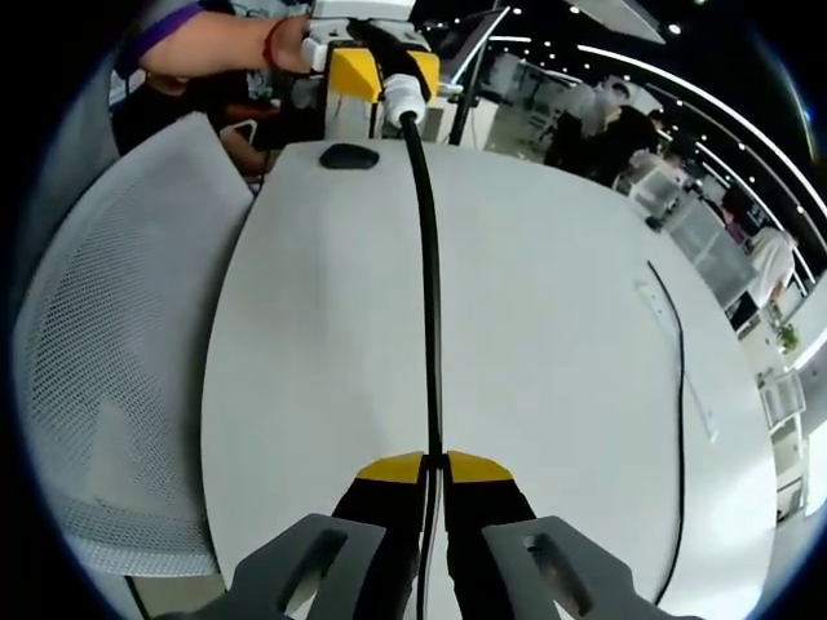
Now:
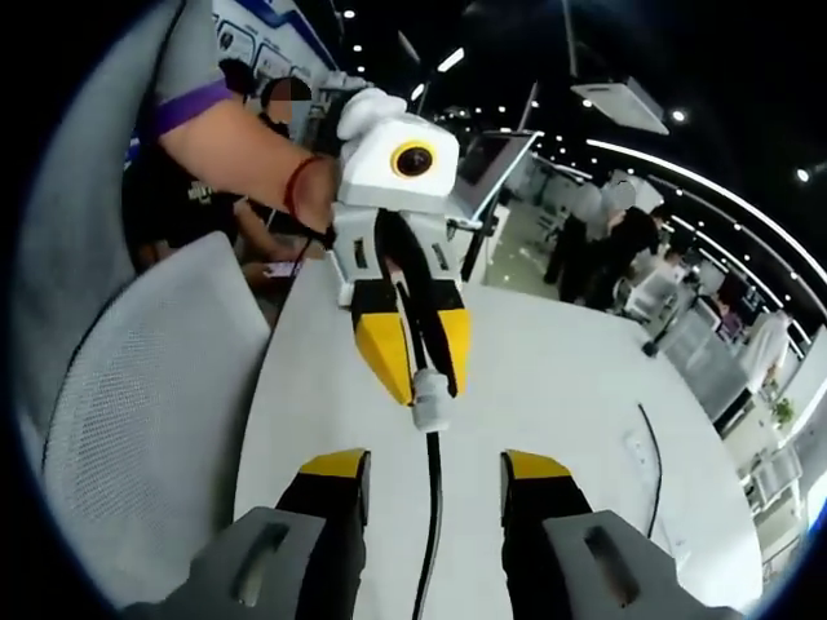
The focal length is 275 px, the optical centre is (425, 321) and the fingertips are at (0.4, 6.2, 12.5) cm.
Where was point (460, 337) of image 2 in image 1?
[429, 63]
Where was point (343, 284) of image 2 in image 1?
[317, 47]
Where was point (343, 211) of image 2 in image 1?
[317, 21]
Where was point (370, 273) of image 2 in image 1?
[342, 37]
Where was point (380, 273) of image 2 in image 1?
[351, 38]
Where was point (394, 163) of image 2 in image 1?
out of view
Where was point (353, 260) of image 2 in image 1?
[326, 35]
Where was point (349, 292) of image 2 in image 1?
[323, 50]
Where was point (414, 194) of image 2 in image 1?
[381, 4]
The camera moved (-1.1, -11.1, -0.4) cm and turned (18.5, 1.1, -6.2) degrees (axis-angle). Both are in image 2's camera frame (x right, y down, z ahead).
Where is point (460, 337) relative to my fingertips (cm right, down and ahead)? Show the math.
In image 1: (429, 63)
Lens distortion: too large to triangulate
Depth ≈ 15.3 cm
Right of the camera = (x − centre x) × depth ÷ focal length = (460 − 425) × 15.3 ÷ 275 = 1.9 cm
Down from the camera = (y − centre y) × depth ÷ focal length = (337 − 321) × 15.3 ÷ 275 = 0.9 cm
Offset = (right, down, depth) − fingertips = (1.9, 0.9, 15.3) − (0.4, 6.2, 12.5) = (1.5, -5.3, 2.8) cm
Between the fingers? no
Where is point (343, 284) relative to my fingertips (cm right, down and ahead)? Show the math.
In image 1: (317, 47)
Lens distortion: too large to triangulate
Depth ≈ 14.6 cm
Right of the camera ≈ -4.6 cm
Down from the camera ≈ -2.1 cm
Offset = (right, down, depth) − fingertips = (-4.6, -2.1, 14.6) − (0.4, 6.2, 12.5) = (-5.0, -8.3, 2.1) cm
Between the fingers? no
